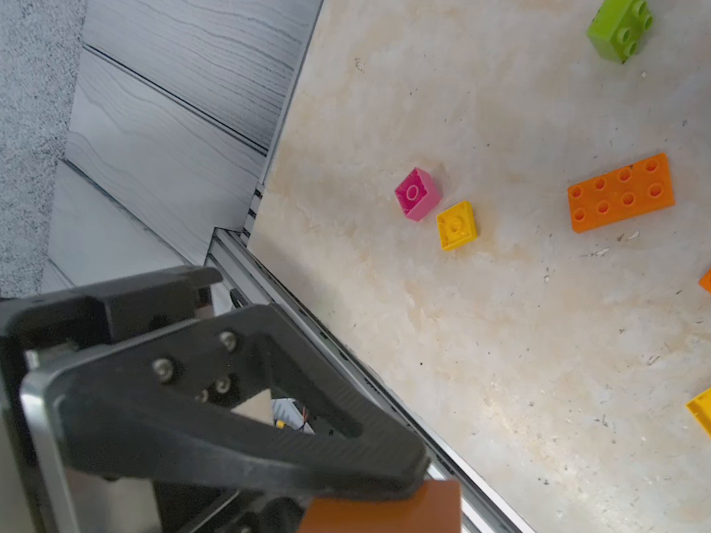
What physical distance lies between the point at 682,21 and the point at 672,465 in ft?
0.876

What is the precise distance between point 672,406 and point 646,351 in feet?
0.114

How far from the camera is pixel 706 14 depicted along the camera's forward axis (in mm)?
280

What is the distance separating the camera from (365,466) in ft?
0.287

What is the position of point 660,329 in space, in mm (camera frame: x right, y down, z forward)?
(198, 38, 271)

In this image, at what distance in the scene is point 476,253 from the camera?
382 millimetres

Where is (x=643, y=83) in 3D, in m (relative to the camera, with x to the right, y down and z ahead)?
(0.199, -0.116, 0.302)

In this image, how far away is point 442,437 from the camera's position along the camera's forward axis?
0.382 metres

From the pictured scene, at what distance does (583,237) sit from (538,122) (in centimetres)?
9.7

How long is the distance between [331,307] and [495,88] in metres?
0.270

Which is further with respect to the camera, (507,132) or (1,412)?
(507,132)

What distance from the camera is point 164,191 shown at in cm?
64.2

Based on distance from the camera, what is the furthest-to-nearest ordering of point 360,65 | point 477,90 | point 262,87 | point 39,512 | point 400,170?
1. point 262,87
2. point 360,65
3. point 400,170
4. point 477,90
5. point 39,512

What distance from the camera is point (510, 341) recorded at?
34.7 cm

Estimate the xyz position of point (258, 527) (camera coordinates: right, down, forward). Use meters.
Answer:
(-0.029, 0.075, 0.133)

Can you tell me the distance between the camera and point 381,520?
3.23 inches

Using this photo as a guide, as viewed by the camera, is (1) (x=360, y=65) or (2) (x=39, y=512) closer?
(2) (x=39, y=512)

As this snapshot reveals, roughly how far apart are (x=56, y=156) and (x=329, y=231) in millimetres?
328

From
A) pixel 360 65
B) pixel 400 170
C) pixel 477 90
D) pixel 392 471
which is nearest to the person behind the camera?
pixel 392 471

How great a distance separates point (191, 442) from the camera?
0.310 feet

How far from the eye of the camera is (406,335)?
426 mm

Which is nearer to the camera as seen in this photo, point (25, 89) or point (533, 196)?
point (533, 196)

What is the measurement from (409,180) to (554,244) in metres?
0.148
